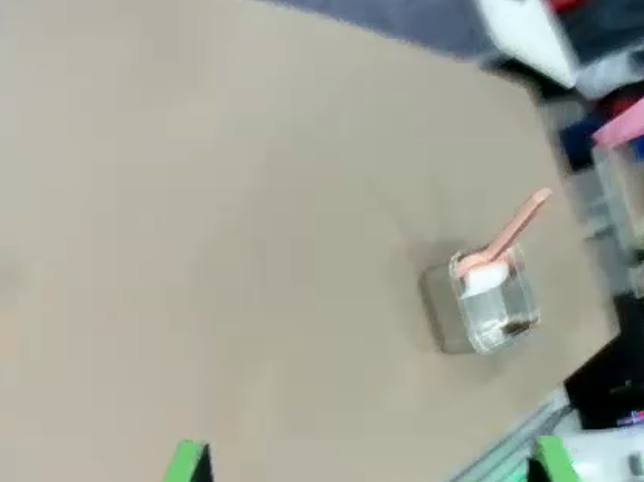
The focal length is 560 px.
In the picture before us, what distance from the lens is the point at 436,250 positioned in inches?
28.21

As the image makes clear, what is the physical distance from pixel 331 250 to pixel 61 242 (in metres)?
0.28

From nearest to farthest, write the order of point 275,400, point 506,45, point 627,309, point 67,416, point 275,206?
point 67,416 < point 275,400 < point 275,206 < point 506,45 < point 627,309

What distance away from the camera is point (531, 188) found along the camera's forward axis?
3.305 ft

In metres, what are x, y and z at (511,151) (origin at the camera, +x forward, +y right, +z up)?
(0.991, 0.345, 0.170)

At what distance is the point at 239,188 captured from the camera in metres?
0.53

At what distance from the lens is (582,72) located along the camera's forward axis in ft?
6.08

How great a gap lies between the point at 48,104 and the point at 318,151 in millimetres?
301

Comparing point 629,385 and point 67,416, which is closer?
point 67,416

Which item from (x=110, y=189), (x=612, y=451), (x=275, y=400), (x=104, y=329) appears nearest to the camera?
(x=104, y=329)

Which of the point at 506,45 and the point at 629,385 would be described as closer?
the point at 506,45

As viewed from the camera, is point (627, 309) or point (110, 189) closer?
point (110, 189)

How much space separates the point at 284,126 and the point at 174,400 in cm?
31.4

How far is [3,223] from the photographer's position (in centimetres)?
36.6

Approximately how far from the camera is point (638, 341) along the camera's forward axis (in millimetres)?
1762

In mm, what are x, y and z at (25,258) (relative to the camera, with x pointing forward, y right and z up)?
(371, -215, -8)

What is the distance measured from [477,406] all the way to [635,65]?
1634 millimetres

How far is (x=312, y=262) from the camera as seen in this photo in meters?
0.56

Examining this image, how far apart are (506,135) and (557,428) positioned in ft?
2.03

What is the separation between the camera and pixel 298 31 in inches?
26.22

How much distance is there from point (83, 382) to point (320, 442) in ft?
0.75

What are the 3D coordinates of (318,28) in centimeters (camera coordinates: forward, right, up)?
(69.6, -0.7, 27.5)

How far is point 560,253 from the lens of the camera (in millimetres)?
1004
